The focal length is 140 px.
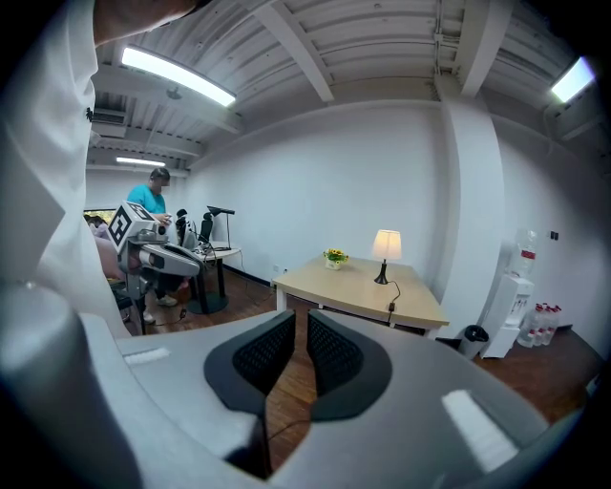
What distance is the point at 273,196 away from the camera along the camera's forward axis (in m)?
2.01

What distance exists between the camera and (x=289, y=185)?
185.8 centimetres

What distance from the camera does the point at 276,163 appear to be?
193.4cm

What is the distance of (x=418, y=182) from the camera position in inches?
44.89

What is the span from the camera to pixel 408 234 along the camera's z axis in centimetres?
125.1

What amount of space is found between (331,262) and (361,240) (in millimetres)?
567

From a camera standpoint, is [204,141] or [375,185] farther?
[204,141]

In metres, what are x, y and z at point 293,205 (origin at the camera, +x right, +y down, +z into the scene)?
(-0.154, -0.450, 1.861)

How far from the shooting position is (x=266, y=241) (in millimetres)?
2164

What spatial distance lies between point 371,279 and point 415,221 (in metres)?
0.81

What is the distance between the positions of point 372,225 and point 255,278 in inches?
79.63

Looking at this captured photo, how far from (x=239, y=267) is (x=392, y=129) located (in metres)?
3.16

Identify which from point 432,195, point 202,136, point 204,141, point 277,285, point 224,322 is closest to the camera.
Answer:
point 277,285

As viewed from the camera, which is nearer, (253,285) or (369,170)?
(369,170)

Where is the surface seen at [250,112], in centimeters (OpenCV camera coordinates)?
(-93.4, -218.4, 188.8)

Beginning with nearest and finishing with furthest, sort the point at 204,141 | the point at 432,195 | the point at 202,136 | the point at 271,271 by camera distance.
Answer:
the point at 432,195, the point at 271,271, the point at 202,136, the point at 204,141

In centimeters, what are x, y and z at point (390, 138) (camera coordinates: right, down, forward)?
(90.2, -107.4, 119.4)

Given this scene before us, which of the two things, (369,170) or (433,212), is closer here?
(433,212)

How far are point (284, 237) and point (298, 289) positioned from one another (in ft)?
4.18

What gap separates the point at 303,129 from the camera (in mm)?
1671

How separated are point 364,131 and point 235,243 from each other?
8.821 feet

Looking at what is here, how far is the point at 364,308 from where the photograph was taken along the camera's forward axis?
0.62m

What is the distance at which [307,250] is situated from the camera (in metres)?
1.82
